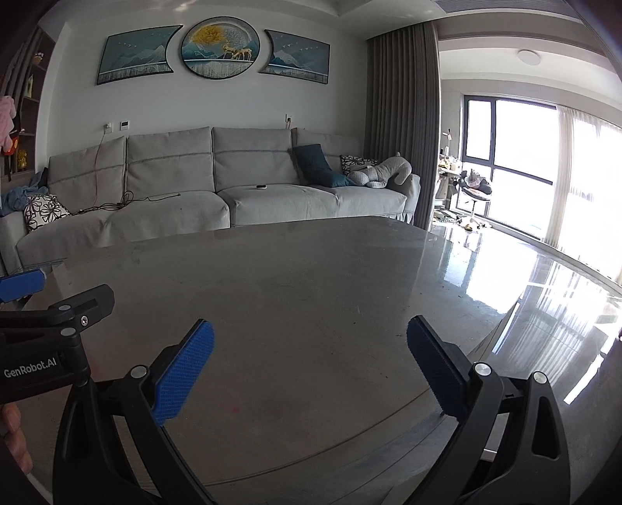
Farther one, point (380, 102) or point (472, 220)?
point (472, 220)
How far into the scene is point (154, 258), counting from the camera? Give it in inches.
20.1 in
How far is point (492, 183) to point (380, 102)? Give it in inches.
90.4 in
